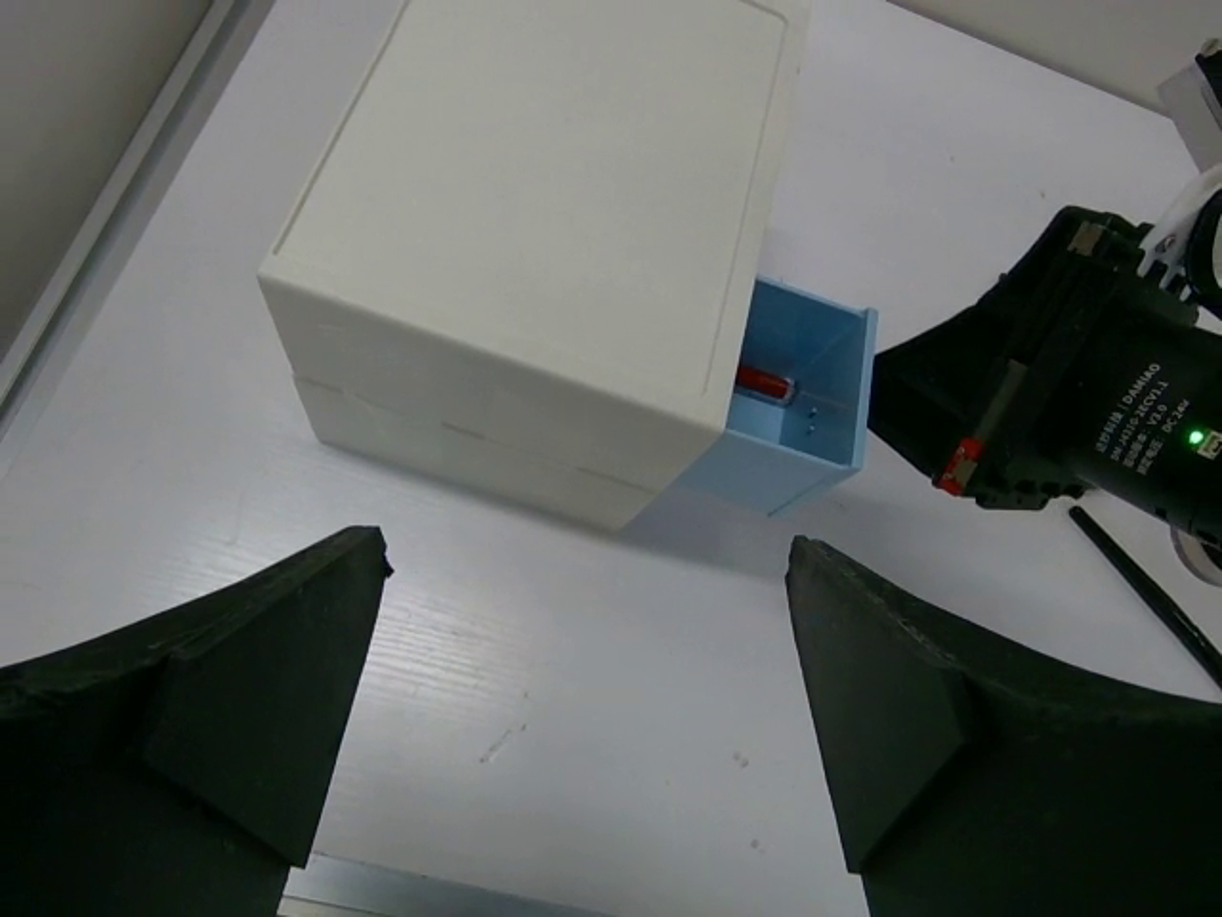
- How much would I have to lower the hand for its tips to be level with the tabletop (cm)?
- about 25.0 centimeters
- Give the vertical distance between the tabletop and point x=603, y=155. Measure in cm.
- about 16.2 centimeters
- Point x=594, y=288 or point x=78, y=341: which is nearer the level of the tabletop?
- point x=78, y=341
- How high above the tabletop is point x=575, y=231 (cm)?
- about 16.2 centimeters
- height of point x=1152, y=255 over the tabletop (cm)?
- about 24.5 centimeters
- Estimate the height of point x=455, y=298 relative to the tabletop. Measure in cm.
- about 16.2 centimeters
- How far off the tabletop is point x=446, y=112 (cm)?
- about 16.2 centimeters
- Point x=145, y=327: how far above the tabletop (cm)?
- about 0.0 centimeters
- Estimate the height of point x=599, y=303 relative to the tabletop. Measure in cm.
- about 16.2 centimeters
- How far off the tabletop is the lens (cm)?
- about 39.4 centimeters
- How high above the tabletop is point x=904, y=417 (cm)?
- about 15.6 centimeters
